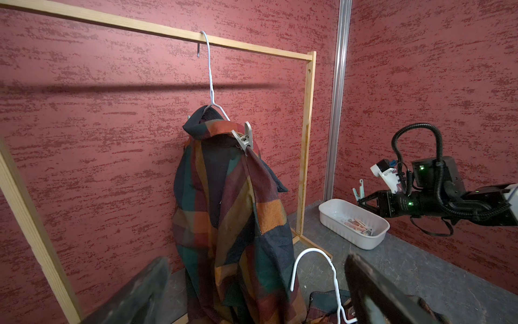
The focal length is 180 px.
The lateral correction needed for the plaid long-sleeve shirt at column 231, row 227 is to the left.
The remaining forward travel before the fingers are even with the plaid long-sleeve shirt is 5 inches.
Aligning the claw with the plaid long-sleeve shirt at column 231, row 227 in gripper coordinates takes 1 inch left and 4 inches down.
